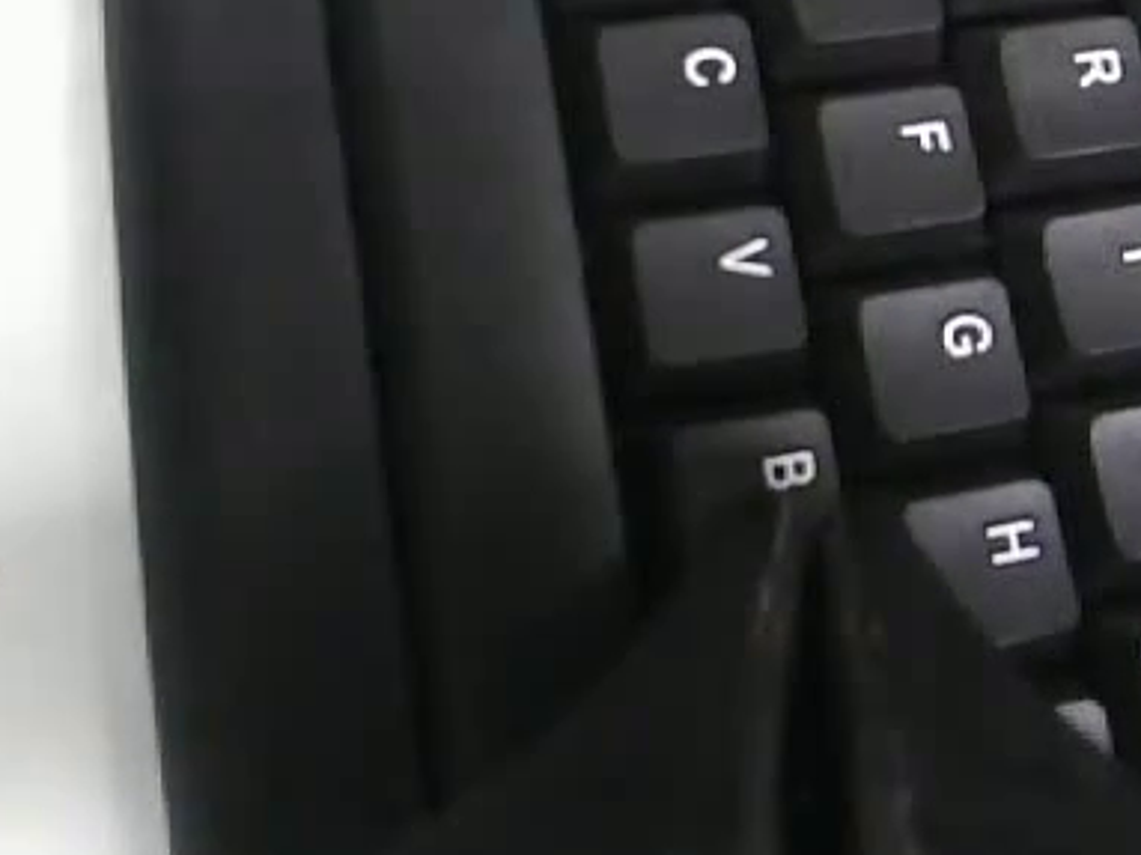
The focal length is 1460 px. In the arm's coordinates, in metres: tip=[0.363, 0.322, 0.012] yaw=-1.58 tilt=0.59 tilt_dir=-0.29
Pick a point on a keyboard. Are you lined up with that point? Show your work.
Keyboard: at (927, 84)
Where the gripper would land: (797, 674)
Gap right in the picture ≈ 0.012 m
Gap up in the picture ≈ 0.054 m
Picture right, in the arm's axes = (cos(yaw), sin(yaw)) = (cos(-1.58), sin(-1.58)) = (-0.009, -1.000)
Picture up, in the arm's axes = (-sin(yaw), cos(yaw)) = (1.000, -0.009)
Move = gap right * picture right + gap up * picture up = 0.012 * (-0.009, -1.000) + 0.054 * (1.000, -0.009) = (0.054, -0.012) m
Goal = tip + move = (0.363, 0.322) + (0.054, -0.012) = (0.417, 0.310) m
Distance to move = sqrt(0.054^2 + (-0.012)^2) = 0.055 m
Lined up (within 0.02 m)? 0.055 >= 0.02, so no
